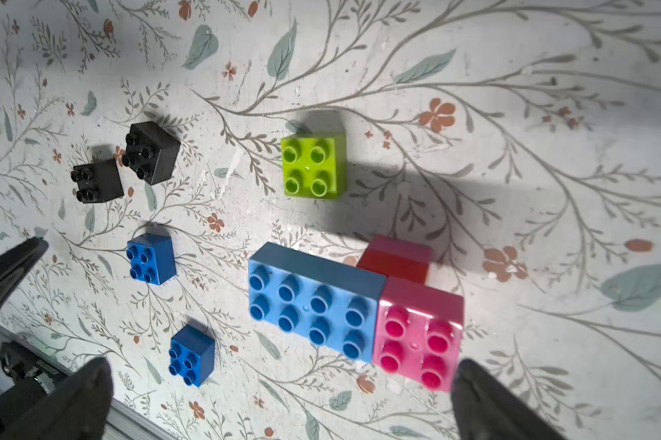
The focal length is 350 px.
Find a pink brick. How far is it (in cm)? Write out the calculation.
Pixel: (421, 313)
Edges: (405, 376), (431, 288)
Apparent size = √((431 - 405)² + (376 - 288)²) = 92 px
Actual size ≈ 3.6 cm
Distance from the camera = focal length · actual size / apparent size = 350 · 3.6 / 92 = 13.7 cm
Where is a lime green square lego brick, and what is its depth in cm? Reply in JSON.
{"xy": [315, 153], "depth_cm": 18.2}
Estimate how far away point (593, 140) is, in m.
0.14
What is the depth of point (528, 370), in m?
0.18
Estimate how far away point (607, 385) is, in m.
0.16
